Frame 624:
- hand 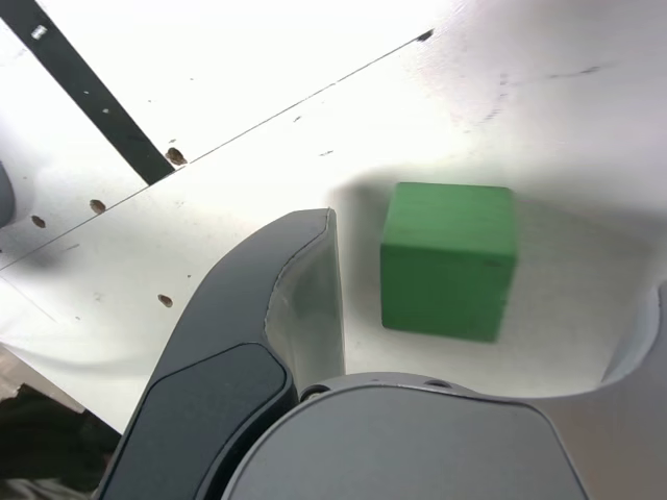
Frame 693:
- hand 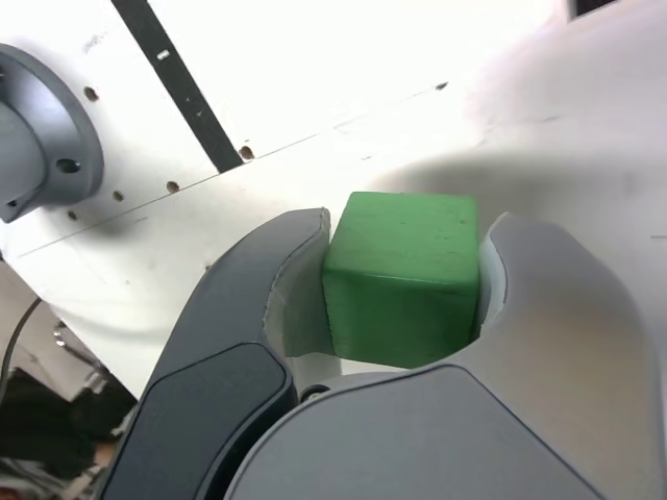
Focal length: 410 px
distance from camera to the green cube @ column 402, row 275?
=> 101 millimetres
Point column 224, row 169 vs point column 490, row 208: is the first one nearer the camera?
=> no
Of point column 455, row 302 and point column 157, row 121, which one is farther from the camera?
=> point column 157, row 121
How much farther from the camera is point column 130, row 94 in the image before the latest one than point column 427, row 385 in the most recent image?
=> 101 millimetres
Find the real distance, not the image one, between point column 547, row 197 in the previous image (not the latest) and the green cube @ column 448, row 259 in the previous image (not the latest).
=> 51 millimetres
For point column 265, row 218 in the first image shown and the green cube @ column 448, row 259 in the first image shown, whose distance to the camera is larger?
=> point column 265, row 218 in the first image shown
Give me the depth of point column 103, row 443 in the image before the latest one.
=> 1176 millimetres
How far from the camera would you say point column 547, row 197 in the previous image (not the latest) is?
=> 143 millimetres
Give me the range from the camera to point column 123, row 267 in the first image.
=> 234 millimetres
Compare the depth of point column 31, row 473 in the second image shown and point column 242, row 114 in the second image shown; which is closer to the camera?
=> point column 242, row 114 in the second image shown
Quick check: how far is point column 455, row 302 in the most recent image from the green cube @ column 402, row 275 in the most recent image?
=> 14 millimetres
